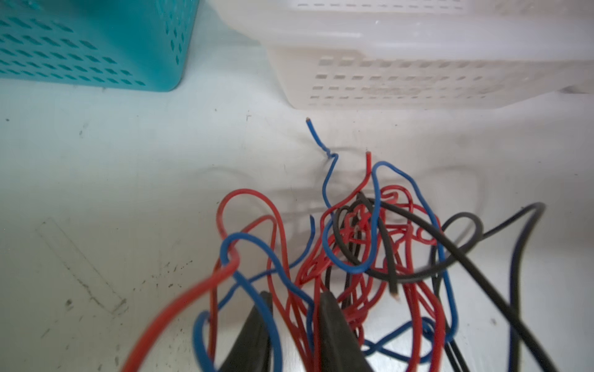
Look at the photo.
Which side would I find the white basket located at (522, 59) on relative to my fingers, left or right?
right
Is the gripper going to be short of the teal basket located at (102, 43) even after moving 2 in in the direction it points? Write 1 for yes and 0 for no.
1
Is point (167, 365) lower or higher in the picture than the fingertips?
lower
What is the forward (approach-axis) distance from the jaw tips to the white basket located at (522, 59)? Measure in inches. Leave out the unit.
1.0
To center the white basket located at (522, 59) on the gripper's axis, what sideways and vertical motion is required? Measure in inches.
right: 3.4 and up: 3.6
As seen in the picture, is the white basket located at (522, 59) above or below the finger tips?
above
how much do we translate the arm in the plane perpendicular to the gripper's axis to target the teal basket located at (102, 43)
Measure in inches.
left: 4.2 and up: 4.0
